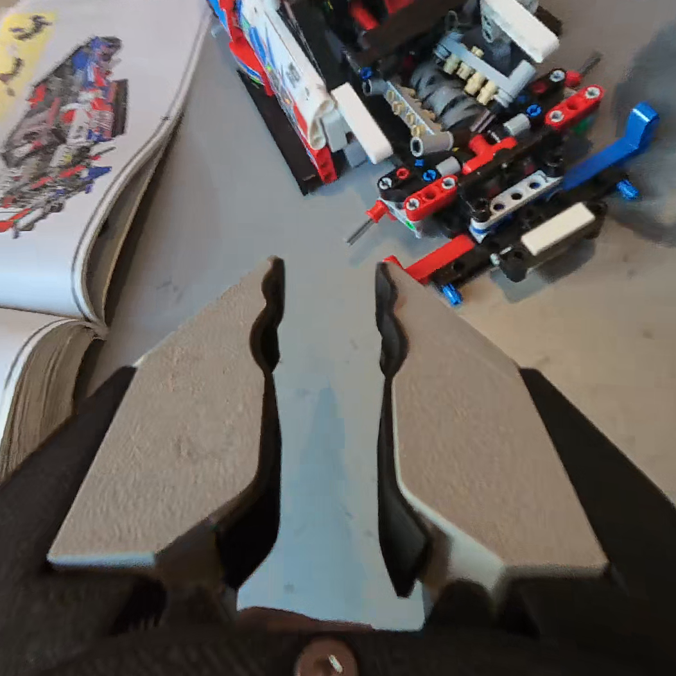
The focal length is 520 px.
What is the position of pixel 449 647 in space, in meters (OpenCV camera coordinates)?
(0.011, 0.031, 0.054)

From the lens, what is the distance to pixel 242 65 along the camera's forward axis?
265mm

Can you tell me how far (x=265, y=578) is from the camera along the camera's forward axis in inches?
7.85

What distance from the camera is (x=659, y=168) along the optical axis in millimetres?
209

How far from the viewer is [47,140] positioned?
12.02 inches

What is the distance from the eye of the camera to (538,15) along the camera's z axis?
0.772 feet

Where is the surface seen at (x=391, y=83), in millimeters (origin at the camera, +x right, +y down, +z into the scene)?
(23, -109, 215)

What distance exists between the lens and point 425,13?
0.662 ft

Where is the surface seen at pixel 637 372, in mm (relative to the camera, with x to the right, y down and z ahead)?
(107, 11, 187)

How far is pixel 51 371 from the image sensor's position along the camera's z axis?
0.748 feet

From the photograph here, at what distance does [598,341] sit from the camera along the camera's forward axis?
7.63 inches

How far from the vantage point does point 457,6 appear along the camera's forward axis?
0.199 m
